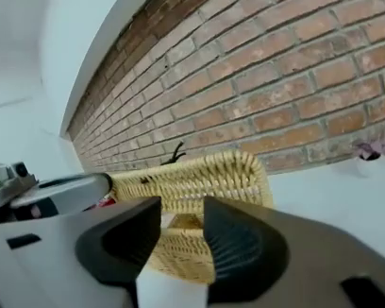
(1) What's the straight distance from the point at <282, 123> over to the point at <222, 241>? In mm, please. A rough figure will do.
Solution: About 341 millimetres, straight-line.
(2) Which one is deeper in the image, the point at <244, 214> or the point at <274, 35>?
Solution: That would be the point at <274, 35>.
(3) How far is the point at <282, 123> from me, looking through this camera? In mm, please. A rough figure will do.
Solution: The camera is 328 millimetres from the point at <282, 123>.
(4) Distance between the point at <195, 75> and the point at <244, 214> please
In mm, please. A rough figure will do.
Solution: Approximately 411 millimetres.
(5) Roughly how much farther back than the point at <222, 241> is the point at <195, 75>? In mm, please. A rough figure will do.
Solution: Roughly 295 millimetres.
(6) What's the distance to the point at <178, 35> from the camera position? In mm, please. A rough figure will do.
Solution: Approximately 348 millimetres.
